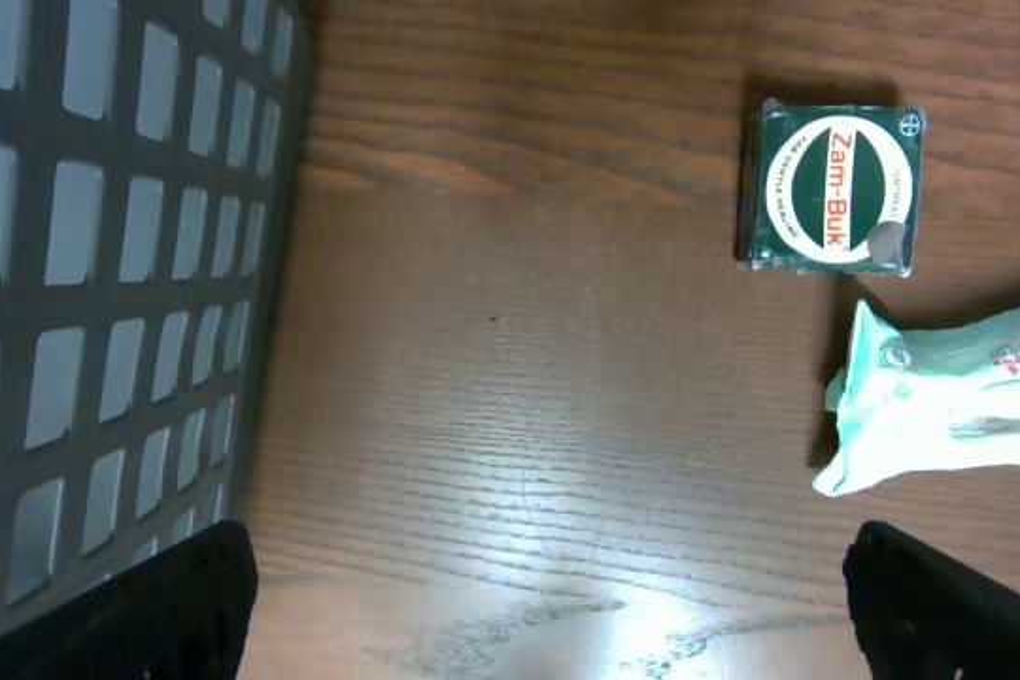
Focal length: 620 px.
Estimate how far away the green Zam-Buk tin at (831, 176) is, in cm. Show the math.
Real size ≈ 6.2 cm
Edges: (827, 271), (835, 107)
Size in the image = √((835 - 827)² + (271 - 107)²) = 164 px
Distance = focal length × real size / size in the image = 620 × 6.2 / 164 = 23.4 cm
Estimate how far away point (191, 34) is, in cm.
16.6
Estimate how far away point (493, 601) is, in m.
0.285
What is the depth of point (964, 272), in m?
0.257
